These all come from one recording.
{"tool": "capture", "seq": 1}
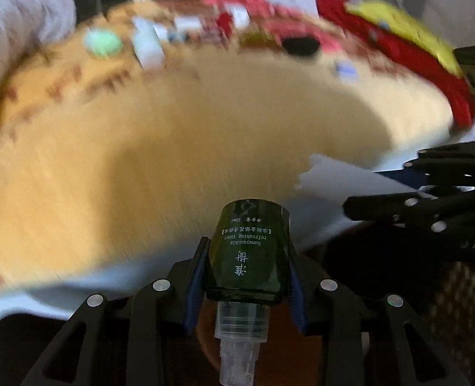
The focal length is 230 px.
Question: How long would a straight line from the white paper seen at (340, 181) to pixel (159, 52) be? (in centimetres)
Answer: Approximately 28.8 cm.

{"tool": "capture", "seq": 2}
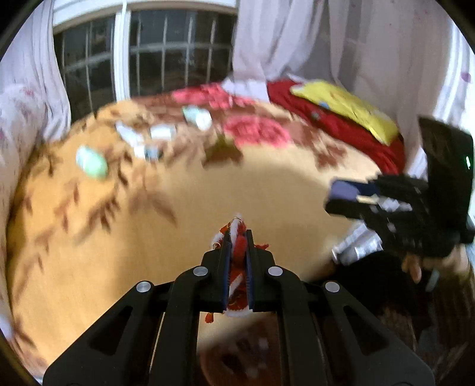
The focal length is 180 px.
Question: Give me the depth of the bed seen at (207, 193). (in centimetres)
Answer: Around 28.8 cm.

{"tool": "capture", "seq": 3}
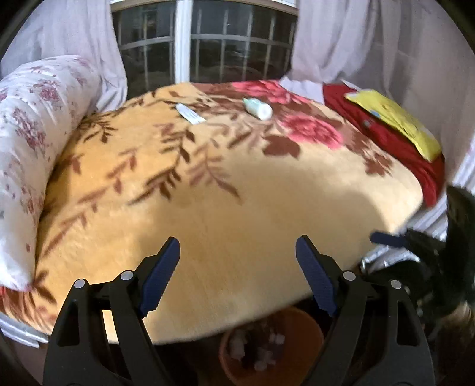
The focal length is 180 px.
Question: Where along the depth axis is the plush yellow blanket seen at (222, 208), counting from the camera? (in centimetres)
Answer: 23.6 cm or so.

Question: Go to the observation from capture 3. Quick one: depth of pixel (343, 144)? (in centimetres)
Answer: 44.9 cm or so.

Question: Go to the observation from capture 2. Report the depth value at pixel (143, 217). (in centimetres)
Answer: I'd estimate 23.3 cm.

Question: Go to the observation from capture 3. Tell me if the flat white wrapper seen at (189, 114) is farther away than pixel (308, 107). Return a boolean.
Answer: false

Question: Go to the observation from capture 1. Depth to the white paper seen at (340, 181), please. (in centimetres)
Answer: Approximately 14.0 cm.

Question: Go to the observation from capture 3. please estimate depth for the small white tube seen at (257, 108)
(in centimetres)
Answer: Close to 44.9 cm.

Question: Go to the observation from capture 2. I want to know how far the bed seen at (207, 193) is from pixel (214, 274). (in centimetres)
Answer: Around 21.6 cm.

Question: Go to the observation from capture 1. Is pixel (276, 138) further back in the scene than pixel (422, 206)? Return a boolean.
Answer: true

